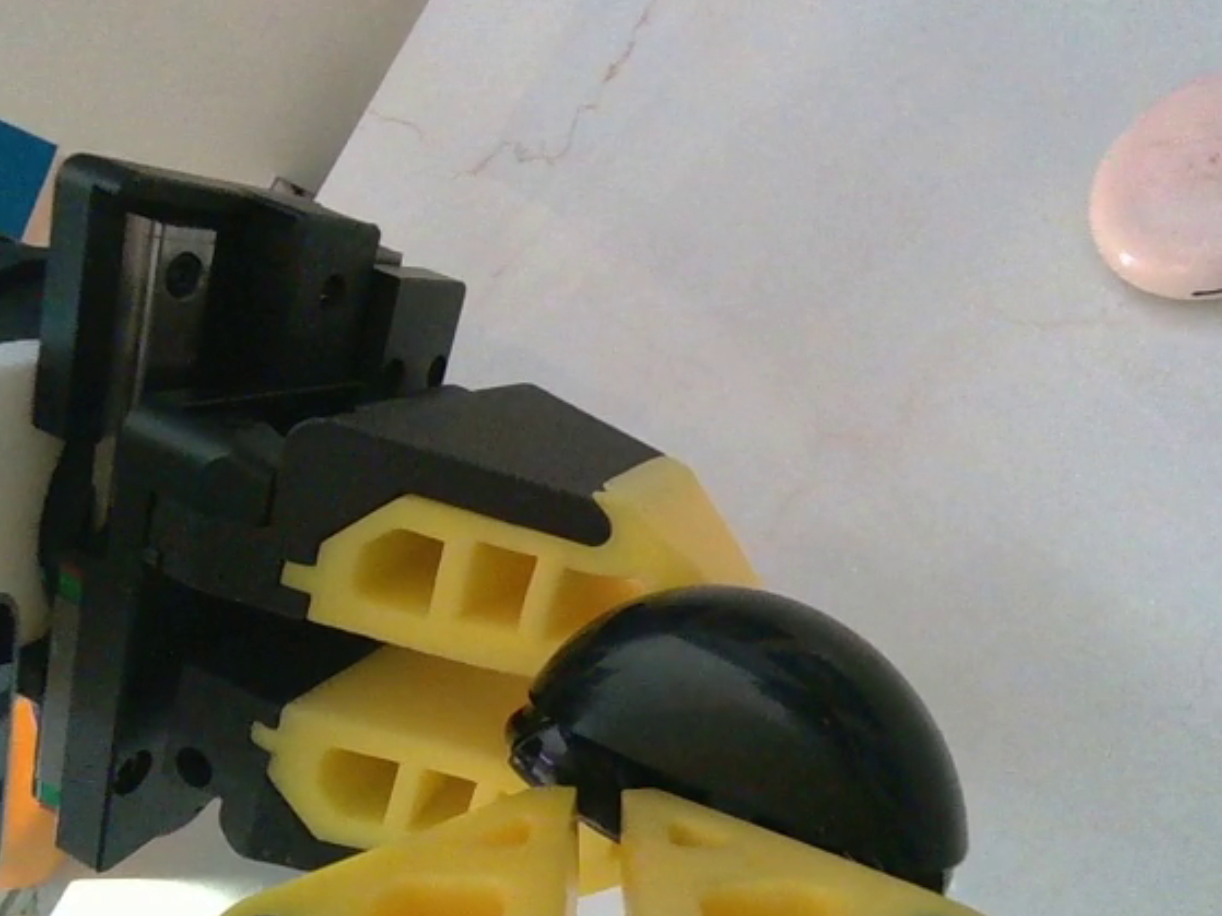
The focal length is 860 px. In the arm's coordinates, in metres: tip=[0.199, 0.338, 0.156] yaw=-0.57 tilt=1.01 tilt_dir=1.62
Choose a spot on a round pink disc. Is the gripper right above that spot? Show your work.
Round pink disc: at (1194, 182)
Spot straight below the gripper: (1028, 805)
Offset right in the image ≈ 0.057 m
Offset up in the image ≈ 0.126 m
Image right, in the arm's axes = (cos(yaw), sin(yaw)) = (cos(-0.57), sin(-0.57)) = (0.842, -0.540)
Image up, in the arm's axes = (-sin(yaw), cos(yaw)) = (0.540, 0.842)
Move = offset right × image right + offset up × image up = 0.057 × (0.842, -0.540) + 0.126 × (0.540, 0.842) = (0.116, 0.075) m
Target = tip + move = (0.199, 0.338) + (0.116, 0.075) = (0.315, 0.413) m
Distance to move = √(0.116² + 0.075²) = 0.138 m
Lined up (within 0.02 m)? 0.138 ≥ 0.02, so no
